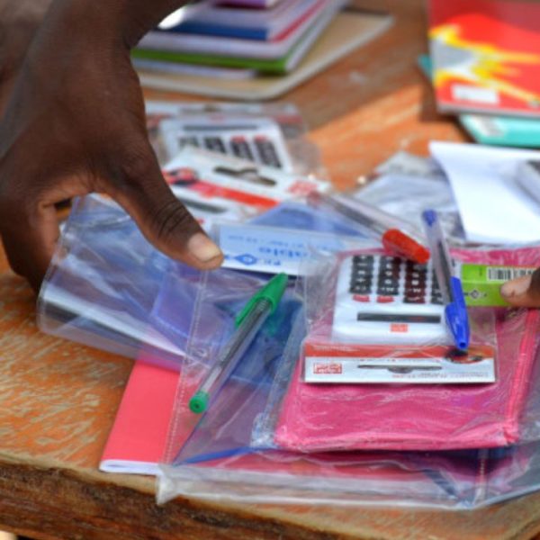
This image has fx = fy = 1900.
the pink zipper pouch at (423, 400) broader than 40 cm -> nope
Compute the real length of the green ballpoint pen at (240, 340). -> approximately 13 cm
